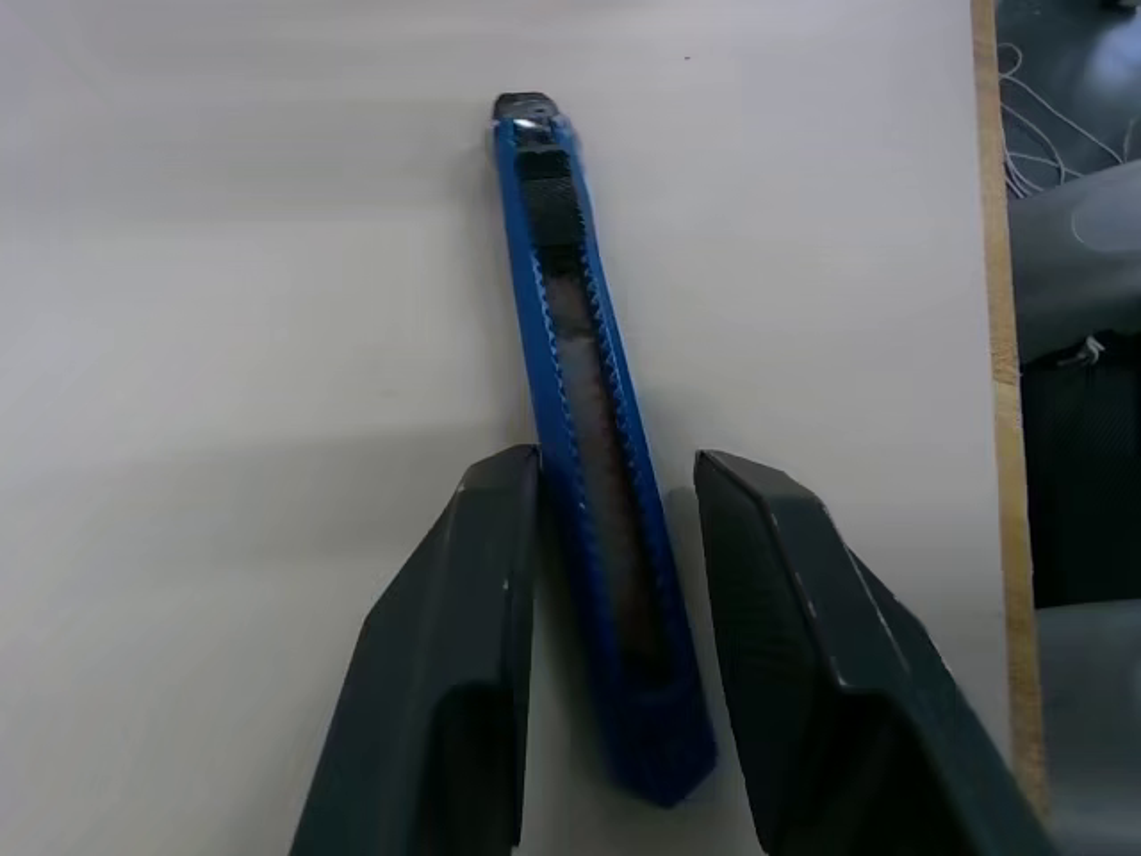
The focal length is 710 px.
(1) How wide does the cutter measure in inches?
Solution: 0.6 inches
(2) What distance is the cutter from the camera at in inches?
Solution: 4.3 inches
